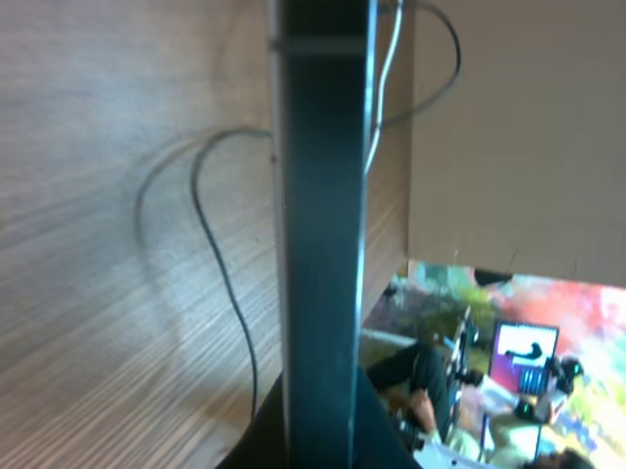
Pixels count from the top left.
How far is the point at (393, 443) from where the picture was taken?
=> 2.4 in
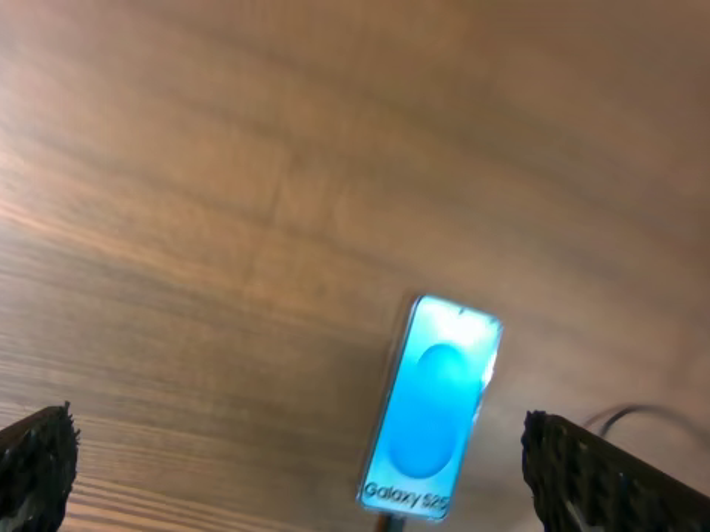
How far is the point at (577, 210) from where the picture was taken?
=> 15.4 in
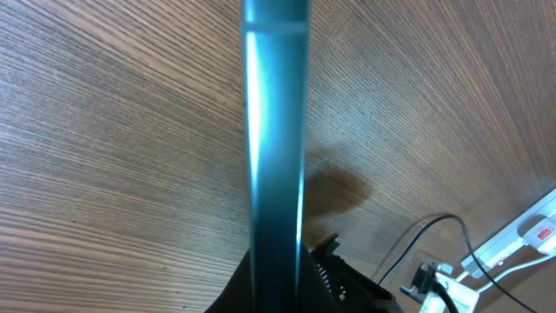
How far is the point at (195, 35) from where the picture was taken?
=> 6.0 in
